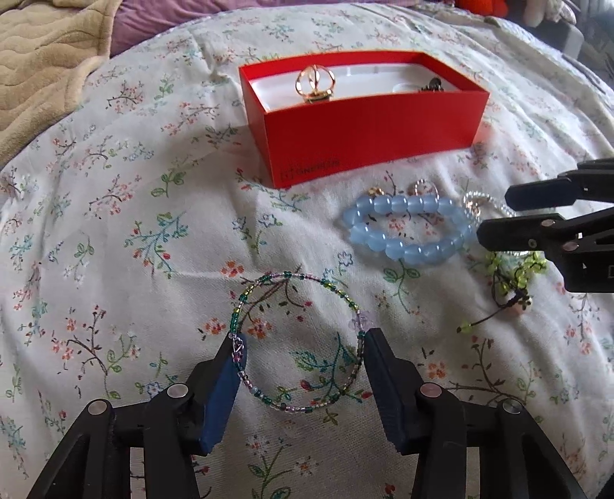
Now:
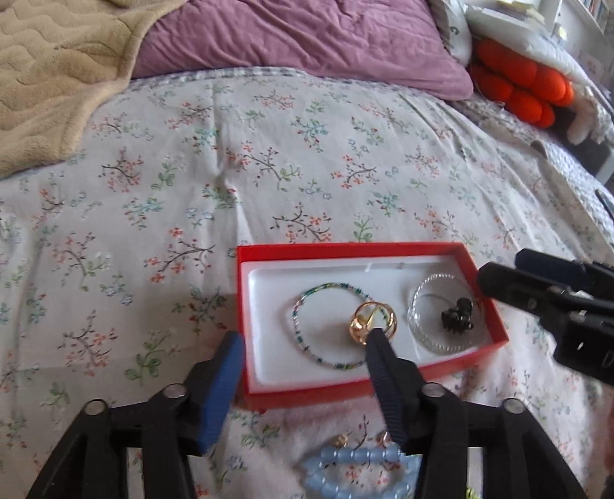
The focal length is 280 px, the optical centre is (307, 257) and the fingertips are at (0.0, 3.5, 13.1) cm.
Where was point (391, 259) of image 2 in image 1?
[365, 67]
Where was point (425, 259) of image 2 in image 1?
[395, 65]
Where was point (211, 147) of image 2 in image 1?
[200, 58]
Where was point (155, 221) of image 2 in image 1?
[164, 107]
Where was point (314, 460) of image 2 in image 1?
[351, 211]
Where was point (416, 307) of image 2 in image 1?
[396, 90]
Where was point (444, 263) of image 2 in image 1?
[413, 67]
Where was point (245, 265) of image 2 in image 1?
[247, 81]
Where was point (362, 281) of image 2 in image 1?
[347, 81]
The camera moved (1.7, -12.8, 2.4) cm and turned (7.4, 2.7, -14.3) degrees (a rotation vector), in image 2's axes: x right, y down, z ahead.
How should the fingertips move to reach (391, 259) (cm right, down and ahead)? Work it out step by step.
Match in image 1: (365, 67)
Lens distortion: too large to triangulate
Depth by eye: about 20.2 cm
Right of the camera = (x - centre x) * depth / focal length = (391 - 307) * 20.2 / 280 = 6.1 cm
Down from the camera = (y - centre y) * depth / focal length = (259 - 257) * 20.2 / 280 = 0.1 cm
From the fingertips = (right, down, depth) - fingertips = (6.1, 0.1, 20.2) - (0.0, 3.5, 13.1) = (6.1, -3.4, 7.1) cm
If I closed now, would that point be between the fingertips? no
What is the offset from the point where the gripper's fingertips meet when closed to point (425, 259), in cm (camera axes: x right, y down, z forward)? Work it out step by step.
Match in image 1: (395, 65)
Lens distortion: too large to triangulate
Depth by eye: about 20.9 cm
Right of the camera: about 9.4 cm
Down from the camera: about 0.1 cm
From the fingertips = (right, down, depth) - fingertips = (9.4, 0.1, 20.9) - (0.0, 3.5, 13.1) = (9.4, -3.4, 7.8) cm
If I closed now, would that point be between the fingertips? no
